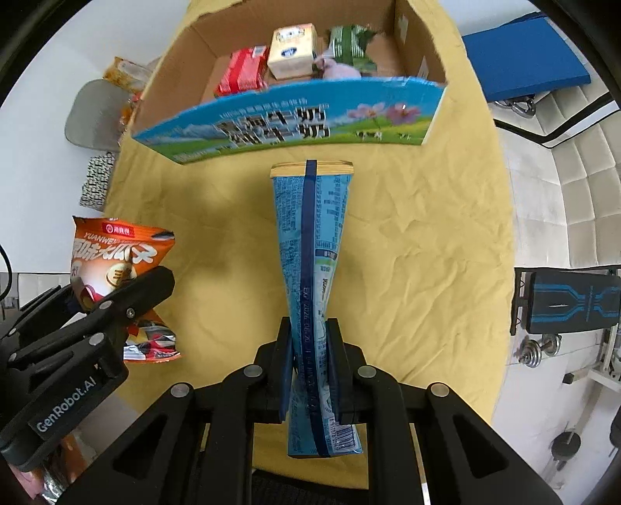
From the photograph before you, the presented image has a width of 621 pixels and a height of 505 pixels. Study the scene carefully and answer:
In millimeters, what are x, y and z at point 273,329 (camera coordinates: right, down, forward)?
(-36, 67, 235)

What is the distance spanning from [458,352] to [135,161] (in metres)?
0.540

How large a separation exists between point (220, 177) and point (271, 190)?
0.074m

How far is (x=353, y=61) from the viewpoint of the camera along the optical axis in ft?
0.706

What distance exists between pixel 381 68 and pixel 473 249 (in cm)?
24.9

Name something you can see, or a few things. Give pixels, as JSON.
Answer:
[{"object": "long blue pouch", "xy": [313, 241]}, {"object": "green bag", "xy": [349, 43]}]

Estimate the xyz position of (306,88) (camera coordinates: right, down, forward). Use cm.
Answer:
(-0.2, -13.8, 15.3)

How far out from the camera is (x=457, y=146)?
0.206 m

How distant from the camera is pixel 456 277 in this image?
0.197 metres

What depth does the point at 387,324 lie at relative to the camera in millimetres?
208

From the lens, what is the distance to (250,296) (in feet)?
0.799

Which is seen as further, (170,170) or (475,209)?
(170,170)

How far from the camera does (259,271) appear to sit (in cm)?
24.3

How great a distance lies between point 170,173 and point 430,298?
0.359 metres

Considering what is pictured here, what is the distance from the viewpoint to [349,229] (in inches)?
8.89

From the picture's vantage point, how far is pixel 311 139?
0.765 ft

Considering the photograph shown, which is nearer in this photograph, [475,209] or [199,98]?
[475,209]

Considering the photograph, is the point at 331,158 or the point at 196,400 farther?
the point at 331,158
